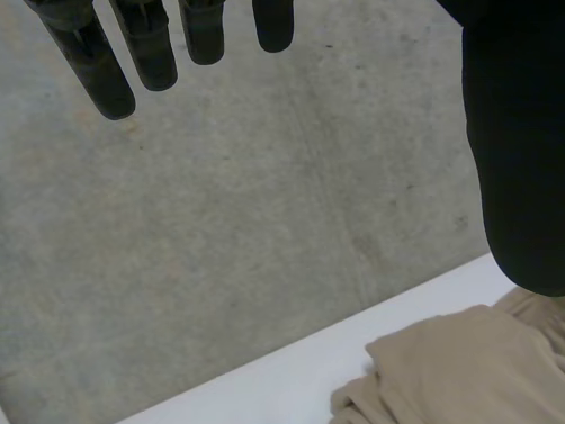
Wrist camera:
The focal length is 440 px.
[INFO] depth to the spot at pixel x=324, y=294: 28.8 inches
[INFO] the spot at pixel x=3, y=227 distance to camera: 24.4 inches
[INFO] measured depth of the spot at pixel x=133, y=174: 25.6 inches
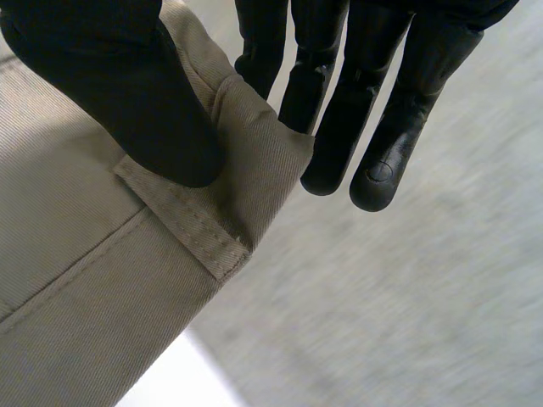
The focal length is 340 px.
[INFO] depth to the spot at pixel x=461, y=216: 23.8 inches
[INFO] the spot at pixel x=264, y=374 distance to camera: 26.3 inches
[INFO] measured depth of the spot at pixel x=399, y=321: 24.2 inches
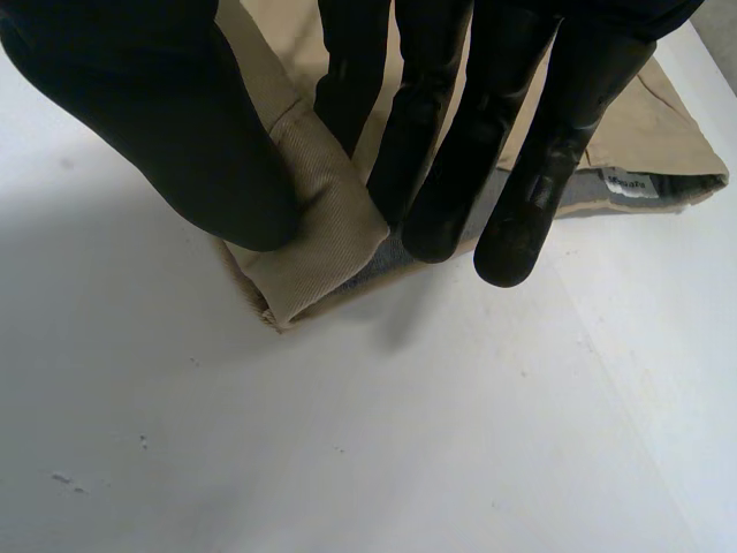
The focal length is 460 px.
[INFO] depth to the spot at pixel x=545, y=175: 4.5 inches
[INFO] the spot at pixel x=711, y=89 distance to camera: 20.6 inches
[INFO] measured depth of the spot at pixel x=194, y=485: 4.3 inches
